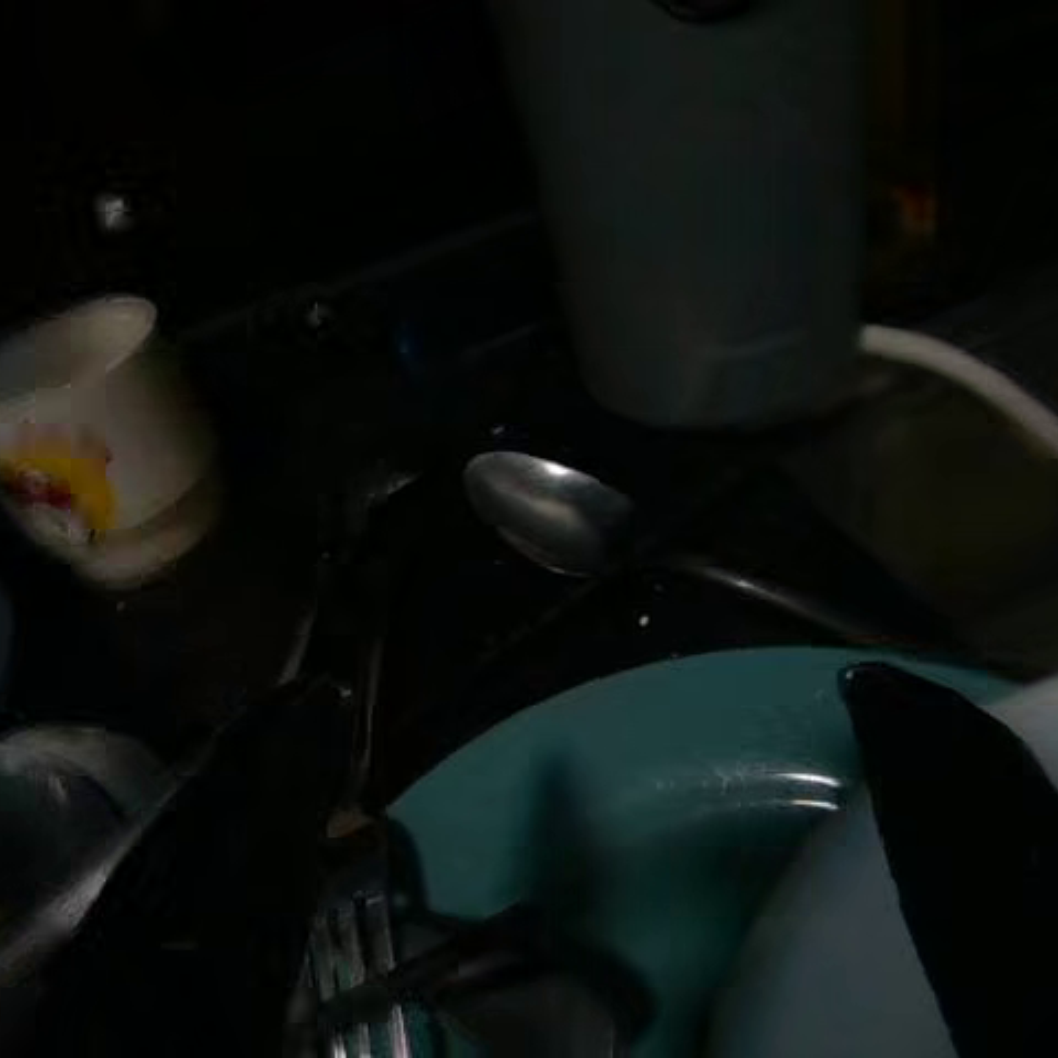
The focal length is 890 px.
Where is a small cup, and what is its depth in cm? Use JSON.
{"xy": [78, 441], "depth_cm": 30.4}
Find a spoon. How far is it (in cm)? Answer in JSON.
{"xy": [552, 514], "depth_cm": 29.5}
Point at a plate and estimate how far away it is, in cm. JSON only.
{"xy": [662, 796], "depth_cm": 21.6}
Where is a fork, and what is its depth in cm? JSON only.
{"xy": [355, 959], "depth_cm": 18.2}
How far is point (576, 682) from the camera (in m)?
0.254
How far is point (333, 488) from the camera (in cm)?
35.6
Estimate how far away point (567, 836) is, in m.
0.213
